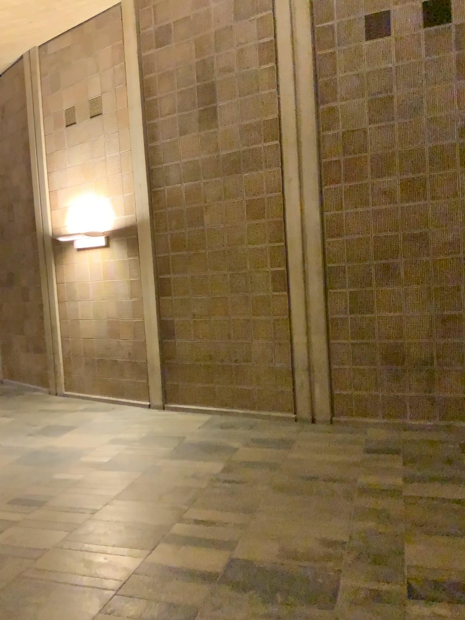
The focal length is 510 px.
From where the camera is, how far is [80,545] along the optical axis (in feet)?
9.77

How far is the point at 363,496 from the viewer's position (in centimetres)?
340

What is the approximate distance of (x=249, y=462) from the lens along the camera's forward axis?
4.14 m

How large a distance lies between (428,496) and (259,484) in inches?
45.0

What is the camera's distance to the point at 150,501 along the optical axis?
11.5ft

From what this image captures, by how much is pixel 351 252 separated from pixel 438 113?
56.3 inches

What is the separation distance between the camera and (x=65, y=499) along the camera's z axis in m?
3.62

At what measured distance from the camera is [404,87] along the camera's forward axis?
15.4ft

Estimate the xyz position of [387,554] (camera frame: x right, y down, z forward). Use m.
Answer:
(0.82, 1.32, 2.70)

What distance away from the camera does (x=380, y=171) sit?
4805mm

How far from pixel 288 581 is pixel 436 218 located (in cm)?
339

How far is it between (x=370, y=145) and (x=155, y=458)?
3443 mm

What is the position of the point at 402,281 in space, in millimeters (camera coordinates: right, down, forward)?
(1594, -208, 4805)

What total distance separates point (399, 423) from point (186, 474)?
7.03 feet

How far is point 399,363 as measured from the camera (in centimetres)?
486

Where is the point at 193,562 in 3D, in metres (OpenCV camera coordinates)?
(-0.20, 1.38, 2.74)

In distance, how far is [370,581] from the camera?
248cm
